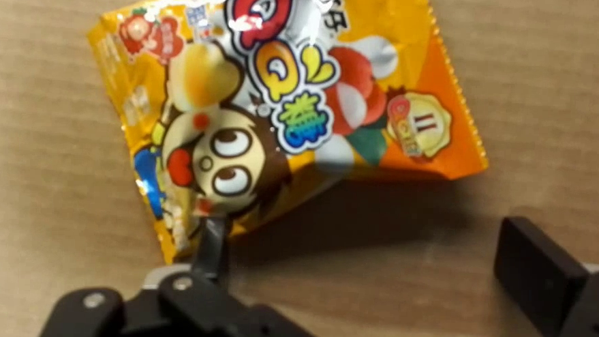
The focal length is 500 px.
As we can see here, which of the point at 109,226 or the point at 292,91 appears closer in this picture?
the point at 292,91

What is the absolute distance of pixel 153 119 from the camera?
0.16 m

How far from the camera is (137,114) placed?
0.16 meters

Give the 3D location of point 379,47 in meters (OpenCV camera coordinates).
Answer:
(0.024, -0.036, 0.153)

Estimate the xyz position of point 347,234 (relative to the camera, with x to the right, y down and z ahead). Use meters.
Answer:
(0.016, 0.023, 0.172)

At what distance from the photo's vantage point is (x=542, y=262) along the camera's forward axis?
138 mm

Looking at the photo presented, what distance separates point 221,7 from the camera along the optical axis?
0.15 meters

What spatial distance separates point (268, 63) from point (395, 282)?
0.08 meters

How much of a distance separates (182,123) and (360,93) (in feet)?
0.18

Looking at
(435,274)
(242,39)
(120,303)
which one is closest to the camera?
(120,303)

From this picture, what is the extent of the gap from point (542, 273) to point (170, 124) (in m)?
0.11

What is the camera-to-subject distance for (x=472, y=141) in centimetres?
15.2

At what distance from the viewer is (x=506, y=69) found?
17.6 centimetres

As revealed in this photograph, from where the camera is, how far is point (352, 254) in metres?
0.17

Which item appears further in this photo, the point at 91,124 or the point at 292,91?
the point at 91,124

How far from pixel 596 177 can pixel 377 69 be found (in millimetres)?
85

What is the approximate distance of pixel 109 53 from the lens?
0.16m

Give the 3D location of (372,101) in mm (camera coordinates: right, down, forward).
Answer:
(22, -20, 151)

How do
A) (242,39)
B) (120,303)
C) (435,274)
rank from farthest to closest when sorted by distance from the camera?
(435,274), (242,39), (120,303)

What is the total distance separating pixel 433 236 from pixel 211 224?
76 mm

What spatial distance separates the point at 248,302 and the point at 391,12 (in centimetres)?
10.5

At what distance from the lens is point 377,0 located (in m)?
0.15
